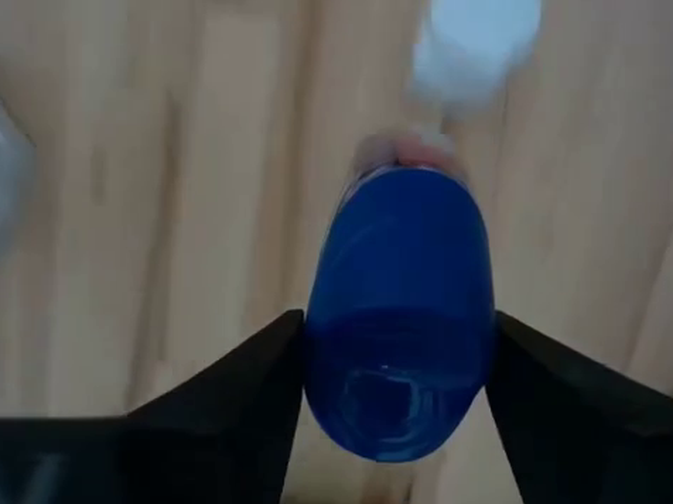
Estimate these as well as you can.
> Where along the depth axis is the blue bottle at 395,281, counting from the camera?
8.7 cm.
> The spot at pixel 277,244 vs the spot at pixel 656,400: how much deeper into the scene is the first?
20.0 cm.
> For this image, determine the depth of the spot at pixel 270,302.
27.0 cm.
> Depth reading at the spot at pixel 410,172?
10.0 cm.
